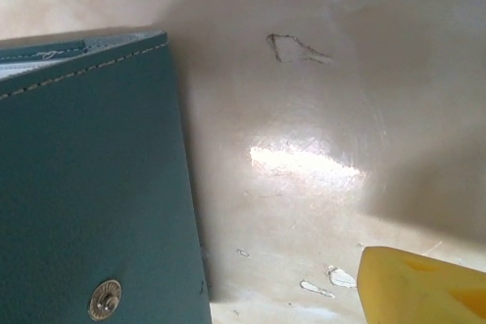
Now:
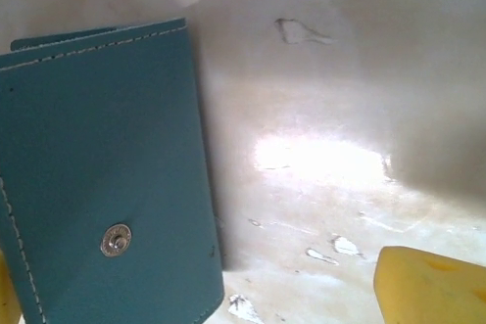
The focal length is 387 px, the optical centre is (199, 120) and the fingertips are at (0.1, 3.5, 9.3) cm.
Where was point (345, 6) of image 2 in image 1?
[346, 21]
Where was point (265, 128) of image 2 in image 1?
[255, 154]
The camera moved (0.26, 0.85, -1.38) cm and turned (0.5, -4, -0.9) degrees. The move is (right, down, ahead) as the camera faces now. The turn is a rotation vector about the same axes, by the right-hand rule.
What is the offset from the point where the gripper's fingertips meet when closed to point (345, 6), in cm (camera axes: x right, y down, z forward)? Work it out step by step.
In image 1: (346, 21)
Lens distortion: small
Corrected for the turn = (346, 21) rotated by (-0.5, 4, 0.9) degrees = (379, 24)
Disparity in x = 379 − 345 = 34 px
Pixels from centre = 379 − 199 = 180 px
Depth = (focal length × move right − pixels from centre × move ahead) ÷ disparity = (387 × 0.26 − 180 × (-1.38)) ÷ 34 = (100.62 − (-248.4)) ÷ 34 = 349.02 ÷ 34 = 10.3 cm
Right of the camera = (x − centre x) × depth ÷ focal length = (345 − 199) × 10.3 ÷ 387 = 3.9 cm
Down from the camera = (y − centre y) × depth ÷ focal length = (6 − 120) × 10.3 ÷ 387 = -3.0 cm
From the fingertips = (right, down, depth) − fingertips = (3.9, -3.0, 10.3) − (0.1, 3.5, 9.3) = (3.8, -6.5, 1.0) cm
Between the fingers? no
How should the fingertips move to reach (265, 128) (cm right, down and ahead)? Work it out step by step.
In image 1: (255, 154)
Lens distortion: small
Corrected for the turn = (255, 154) rotated by (-0.5, 4, 0.9) degrees = (282, 159)
Disparity in y = 159 − 128 = 31 px
Pixels from centre = 159 − 120 = 39 px
Depth = (focal length × move down − pixels from centre × move ahead) ÷ disparity = (387 × 0.85 − 39 × (-1.38)) ÷ 31 = (328.95 − (-53.82)) ÷ 31 = 382.77 ÷ 31 = 12.3 cm
Right of the camera = (x − centre x) × depth ÷ focal length = (265 − 199) × 12.3 ÷ 387 = 2.1 cm
Down from the camera = (y − centre y) × depth ÷ focal length = (128 − 120) × 12.3 ÷ 387 = 0.3 cm
From the fingertips = (right, down, depth) − fingertips = (2.1, 0.3, 12.3) − (0.1, 3.5, 9.3) = (2.0, -3.2, 3.0) cm
Between the fingers? no
